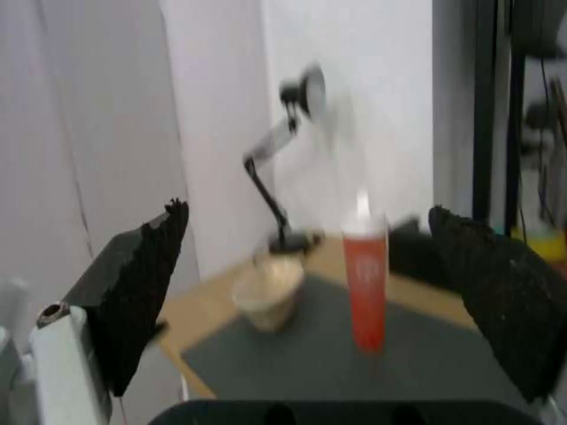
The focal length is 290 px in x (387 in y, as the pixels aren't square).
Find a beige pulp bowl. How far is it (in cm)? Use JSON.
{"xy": [264, 291], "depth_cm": 69.9}
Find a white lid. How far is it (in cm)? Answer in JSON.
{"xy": [361, 223], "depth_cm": 48.5}
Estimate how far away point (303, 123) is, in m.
1.16
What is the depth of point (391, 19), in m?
0.84
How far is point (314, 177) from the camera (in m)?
1.16
